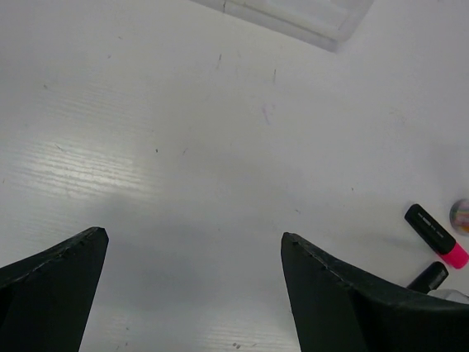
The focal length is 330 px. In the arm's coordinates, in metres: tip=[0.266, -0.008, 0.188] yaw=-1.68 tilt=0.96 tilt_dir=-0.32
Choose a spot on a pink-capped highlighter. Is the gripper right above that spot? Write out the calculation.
Pink-capped highlighter: pixel (442, 243)
Going straight down, the gripper lands at: (148, 225)
Offset right in the picture ~ 0.364 m
Offset up in the picture ~ -0.023 m
Picture right, in the arm's axes = (cos(yaw), sin(yaw)) = (cos(-1.68), sin(-1.68)) = (-0.109, -0.994)
Picture up, in the arm's axes = (-sin(yaw), cos(yaw)) = (0.994, -0.109)
Move = offset right * picture right + offset up * picture up = 0.364 * (-0.109, -0.994) + (-0.023) * (0.994, -0.109) = (-0.063, -0.359) m
Target = tip + move = (0.266, -0.008) + (-0.063, -0.359) = (0.203, -0.367) m
Distance to move = sqrt((-0.063)**2 + (-0.359)**2) = 0.364 m
Lined up (within 0.02 m)? 0.364 >= 0.02, so no
